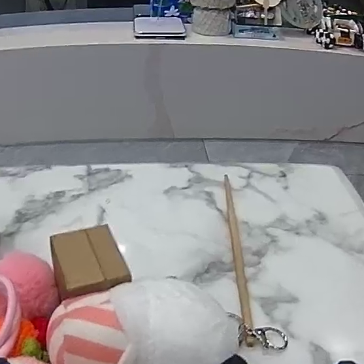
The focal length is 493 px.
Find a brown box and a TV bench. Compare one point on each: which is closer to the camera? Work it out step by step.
Brown box: pixel (91, 260), depth ~ 32.0 cm
TV bench: pixel (51, 82), depth ~ 130.3 cm
Depths: 32.0 < 130.3
Closer to the camera: brown box
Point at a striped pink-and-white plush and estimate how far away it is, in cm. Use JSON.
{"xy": [143, 343], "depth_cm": 26.4}
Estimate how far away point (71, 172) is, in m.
0.517
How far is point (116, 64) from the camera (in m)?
1.288
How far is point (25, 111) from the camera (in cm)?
134.8
